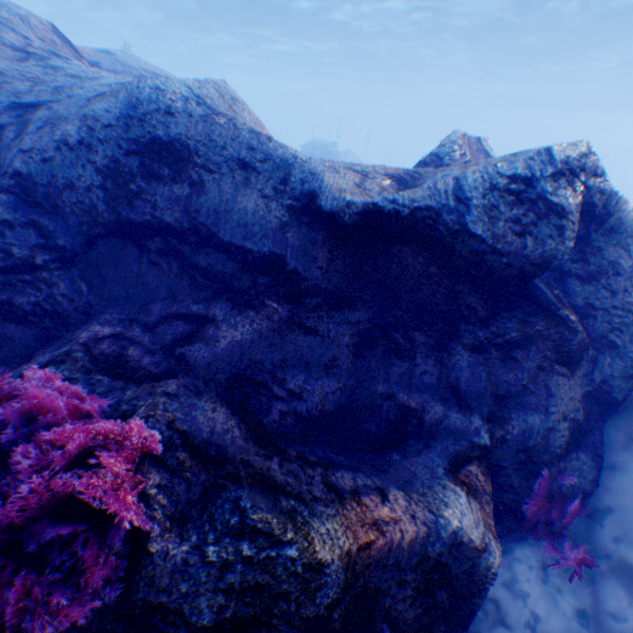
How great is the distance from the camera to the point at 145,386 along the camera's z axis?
3091 millimetres

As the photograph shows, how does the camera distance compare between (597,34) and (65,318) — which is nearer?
(65,318)

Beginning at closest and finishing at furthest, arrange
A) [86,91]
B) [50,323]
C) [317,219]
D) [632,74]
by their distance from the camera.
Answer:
1. [317,219]
2. [50,323]
3. [86,91]
4. [632,74]

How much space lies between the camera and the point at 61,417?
217 centimetres

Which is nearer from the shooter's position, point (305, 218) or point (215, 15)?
point (305, 218)

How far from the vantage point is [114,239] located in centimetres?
400

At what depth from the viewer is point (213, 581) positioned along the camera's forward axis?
2.03 meters

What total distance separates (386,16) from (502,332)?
30.1 metres

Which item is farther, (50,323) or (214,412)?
(50,323)

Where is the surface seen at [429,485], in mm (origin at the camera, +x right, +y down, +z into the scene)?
(895, 1334, 2947)

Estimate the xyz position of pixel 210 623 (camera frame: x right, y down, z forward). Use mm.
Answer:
(-558, 1643, 2036)

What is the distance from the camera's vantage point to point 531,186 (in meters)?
3.36

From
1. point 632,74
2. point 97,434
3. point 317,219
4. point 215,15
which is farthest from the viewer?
point 632,74

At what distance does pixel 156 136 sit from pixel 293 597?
399 cm

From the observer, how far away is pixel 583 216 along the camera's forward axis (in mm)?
3775

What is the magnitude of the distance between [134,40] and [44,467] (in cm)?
4966

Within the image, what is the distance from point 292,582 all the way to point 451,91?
181ft

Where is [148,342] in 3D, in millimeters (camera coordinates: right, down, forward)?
(-1538, 248, 3698)

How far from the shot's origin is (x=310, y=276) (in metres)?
3.54

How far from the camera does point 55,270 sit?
12.4 ft

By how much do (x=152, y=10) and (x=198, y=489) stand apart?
38.5m

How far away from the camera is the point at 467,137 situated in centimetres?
615

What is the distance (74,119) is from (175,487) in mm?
3640
